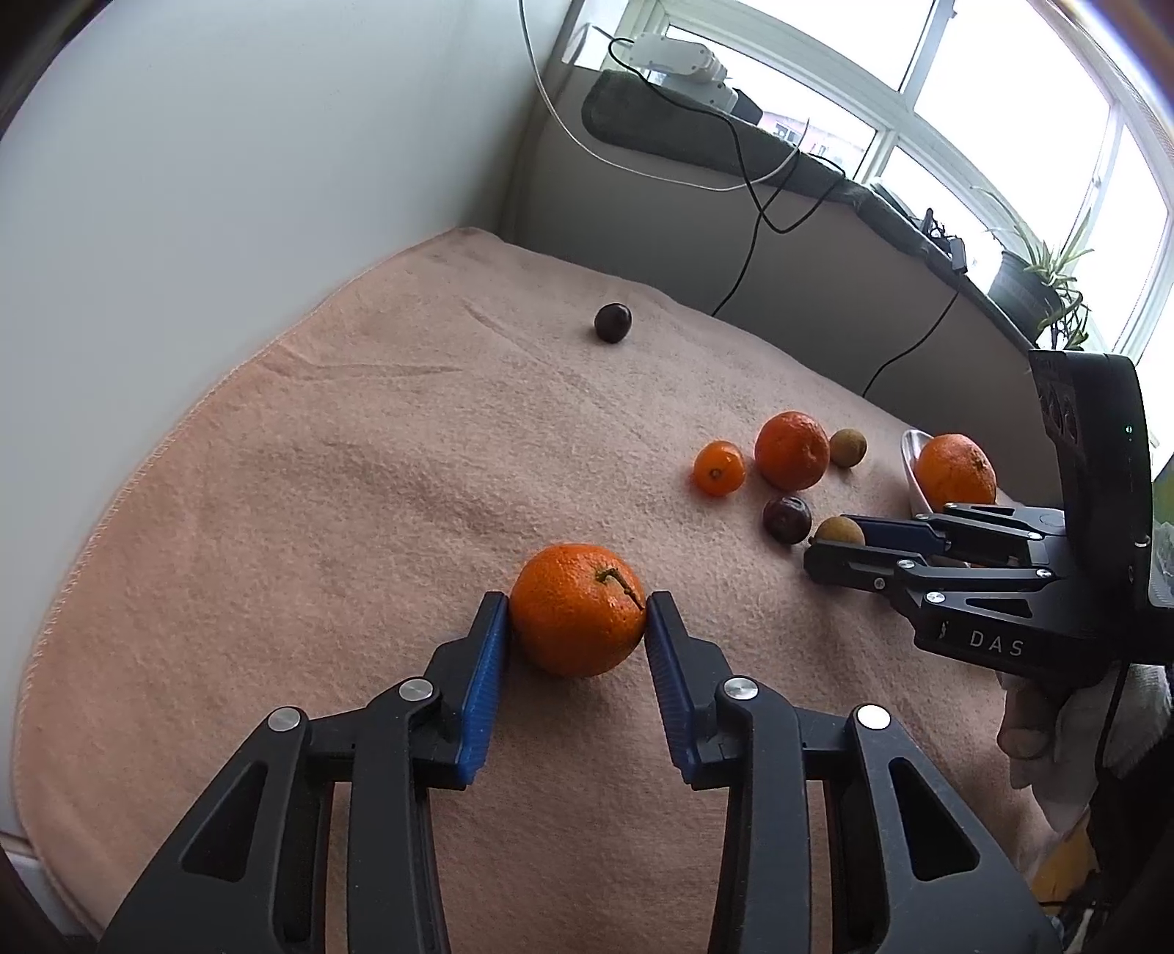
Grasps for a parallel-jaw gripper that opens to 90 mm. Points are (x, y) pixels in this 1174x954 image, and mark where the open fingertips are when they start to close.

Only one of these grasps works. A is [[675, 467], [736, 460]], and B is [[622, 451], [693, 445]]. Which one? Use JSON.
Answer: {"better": "A", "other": "slips"}

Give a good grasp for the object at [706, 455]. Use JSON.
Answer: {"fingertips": [[676, 445], [756, 505]]}

